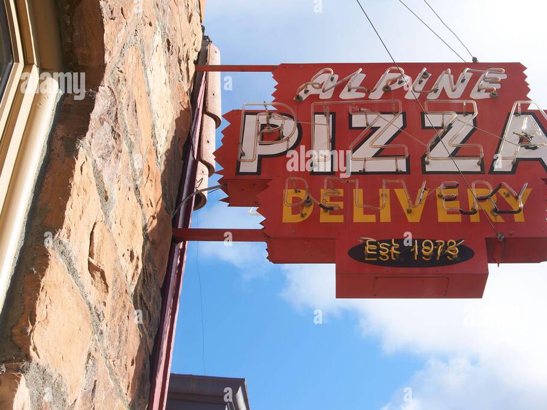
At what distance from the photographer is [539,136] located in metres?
4.26

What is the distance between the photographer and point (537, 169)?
4.13m

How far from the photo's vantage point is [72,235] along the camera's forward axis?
2.08m

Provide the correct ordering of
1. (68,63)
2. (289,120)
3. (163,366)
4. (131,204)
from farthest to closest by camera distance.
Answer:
(289,120) > (163,366) > (131,204) > (68,63)

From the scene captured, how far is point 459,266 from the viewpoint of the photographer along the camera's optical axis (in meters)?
3.71

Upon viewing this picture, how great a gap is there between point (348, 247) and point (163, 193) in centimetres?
107

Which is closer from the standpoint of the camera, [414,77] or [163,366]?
[163,366]

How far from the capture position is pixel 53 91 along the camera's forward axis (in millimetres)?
2250

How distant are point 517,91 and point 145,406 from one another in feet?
10.3

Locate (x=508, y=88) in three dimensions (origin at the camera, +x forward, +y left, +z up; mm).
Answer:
(4565, -1614, 803)

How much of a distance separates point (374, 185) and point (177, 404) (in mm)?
2876

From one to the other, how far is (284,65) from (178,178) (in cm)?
128

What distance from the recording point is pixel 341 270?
12.4ft

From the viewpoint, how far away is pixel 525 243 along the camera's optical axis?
3.84 metres

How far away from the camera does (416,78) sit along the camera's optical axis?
462 centimetres

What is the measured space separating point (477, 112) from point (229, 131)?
1648 millimetres

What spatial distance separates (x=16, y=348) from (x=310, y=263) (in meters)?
2.37

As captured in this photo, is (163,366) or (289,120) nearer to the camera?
(163,366)

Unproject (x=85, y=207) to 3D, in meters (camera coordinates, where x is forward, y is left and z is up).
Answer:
(2.20, 0.59, -0.01)

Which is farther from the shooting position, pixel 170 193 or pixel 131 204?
pixel 170 193

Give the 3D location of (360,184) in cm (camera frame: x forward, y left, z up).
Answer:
(412, -53, 12)

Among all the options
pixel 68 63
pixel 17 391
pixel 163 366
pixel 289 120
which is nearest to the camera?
pixel 17 391

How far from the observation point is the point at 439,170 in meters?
4.15
